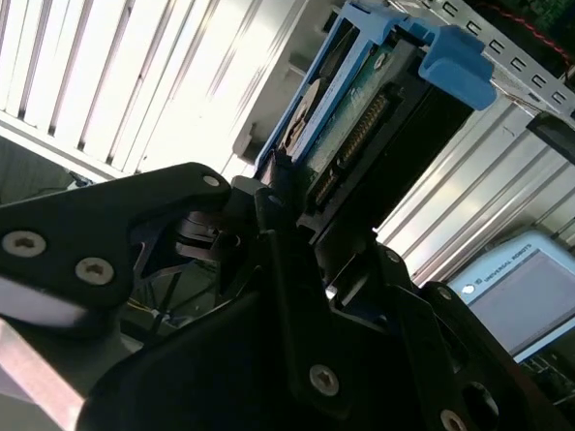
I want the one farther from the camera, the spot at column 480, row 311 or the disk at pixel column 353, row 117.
The spot at column 480, row 311 lies farther out.
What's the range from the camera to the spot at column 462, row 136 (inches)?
About 19.1 in.
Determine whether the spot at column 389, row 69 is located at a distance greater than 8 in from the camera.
No
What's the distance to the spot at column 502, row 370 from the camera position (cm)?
It's roughly 9.6 cm from the lens.
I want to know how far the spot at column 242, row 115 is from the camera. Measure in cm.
I'd estimate 48.4 cm.
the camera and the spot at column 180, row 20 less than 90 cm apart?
Yes
